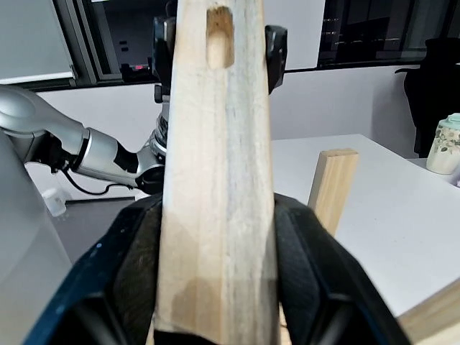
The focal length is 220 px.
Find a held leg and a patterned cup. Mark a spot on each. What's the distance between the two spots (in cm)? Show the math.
Held leg: at (215, 180), depth ≈ 7.8 cm
Patterned cup: at (447, 144), depth ≈ 55.7 cm
Difference across the image ≈ 58.2 cm
Depth difference = 55.7 - 7.8 = 47.9 cm
Straight-line distance = sqrt(difference across the image^2 + depth difference^2) = sqrt(58.2^2 + 47.9^2) = 75.4 cm
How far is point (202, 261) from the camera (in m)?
0.070
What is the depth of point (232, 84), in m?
0.088
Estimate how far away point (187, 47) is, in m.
0.095
